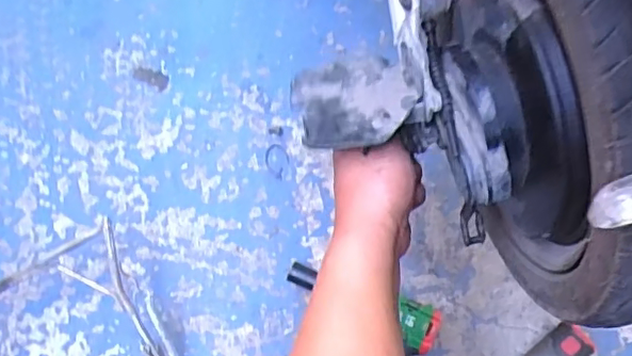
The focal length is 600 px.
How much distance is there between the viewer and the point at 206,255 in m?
0.765

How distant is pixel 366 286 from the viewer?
391 mm

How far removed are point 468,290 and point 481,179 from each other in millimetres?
354

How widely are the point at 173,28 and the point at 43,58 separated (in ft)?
0.570

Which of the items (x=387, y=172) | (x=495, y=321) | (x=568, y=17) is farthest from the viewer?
(x=495, y=321)

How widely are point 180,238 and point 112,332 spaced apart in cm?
14.2

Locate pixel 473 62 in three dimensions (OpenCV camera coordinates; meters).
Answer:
(0.114, -0.083, 0.437)

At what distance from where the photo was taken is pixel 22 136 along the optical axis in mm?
797

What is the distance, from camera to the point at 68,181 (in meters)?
0.786

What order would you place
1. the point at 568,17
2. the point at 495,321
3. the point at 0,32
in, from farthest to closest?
the point at 0,32 → the point at 495,321 → the point at 568,17

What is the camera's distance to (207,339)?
2.433ft

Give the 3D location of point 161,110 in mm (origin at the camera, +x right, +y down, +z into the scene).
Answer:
(-202, -87, 804)

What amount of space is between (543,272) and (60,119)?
62.8 centimetres

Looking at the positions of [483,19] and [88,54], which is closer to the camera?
[483,19]

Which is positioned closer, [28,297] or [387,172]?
[387,172]

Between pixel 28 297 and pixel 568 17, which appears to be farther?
pixel 28 297

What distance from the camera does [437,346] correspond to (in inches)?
28.75

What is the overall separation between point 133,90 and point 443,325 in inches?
19.94

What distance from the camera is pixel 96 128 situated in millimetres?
798

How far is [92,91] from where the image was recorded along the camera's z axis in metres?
0.811

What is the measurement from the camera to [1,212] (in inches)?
30.47

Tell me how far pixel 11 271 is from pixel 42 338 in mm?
93

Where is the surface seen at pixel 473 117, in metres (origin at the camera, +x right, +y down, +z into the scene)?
(0.115, -0.043, 0.436)
